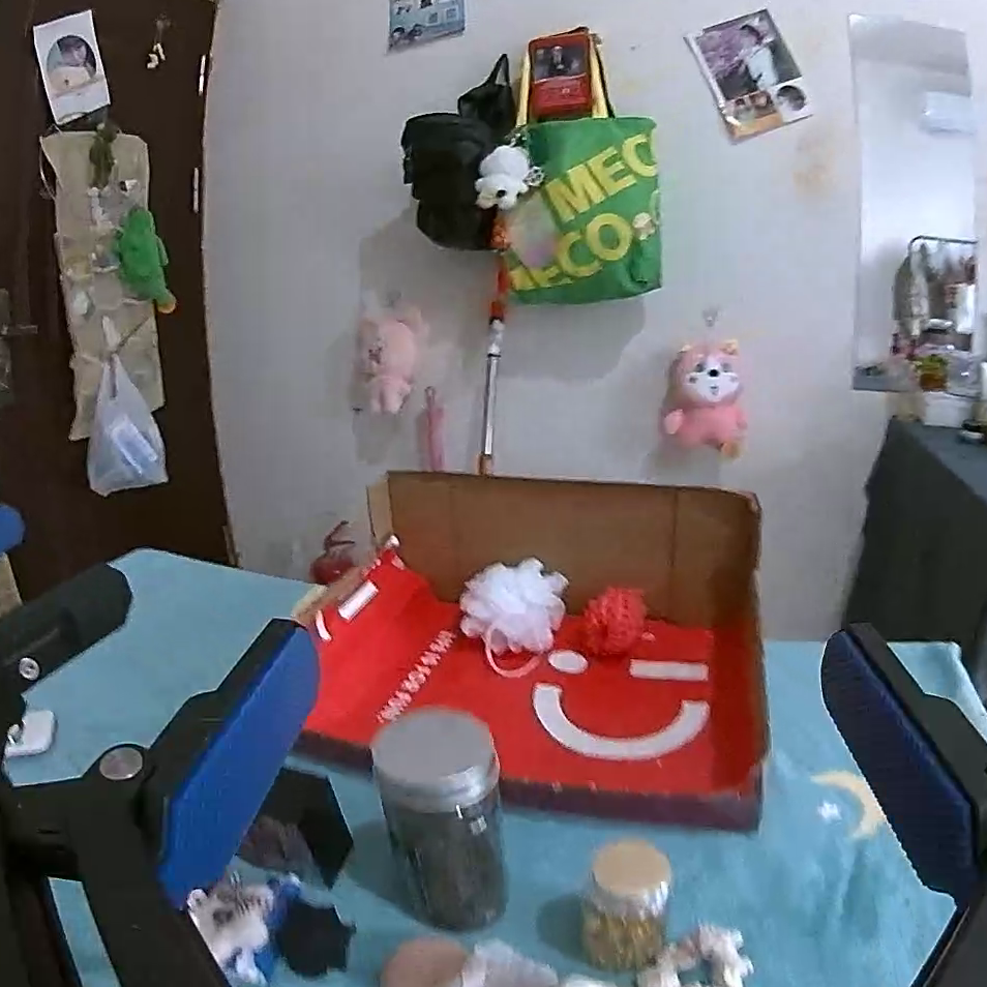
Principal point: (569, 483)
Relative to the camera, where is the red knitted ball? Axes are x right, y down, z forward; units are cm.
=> (4.1, 14.0, 50.9)
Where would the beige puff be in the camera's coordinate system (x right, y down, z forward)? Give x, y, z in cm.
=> (-7.4, 25.9, 22.5)
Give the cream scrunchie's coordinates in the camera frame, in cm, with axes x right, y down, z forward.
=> (6.9, 26.3, 23.8)
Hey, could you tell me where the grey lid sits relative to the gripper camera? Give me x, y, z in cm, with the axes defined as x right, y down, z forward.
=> (-5.7, 13.3, 25.6)
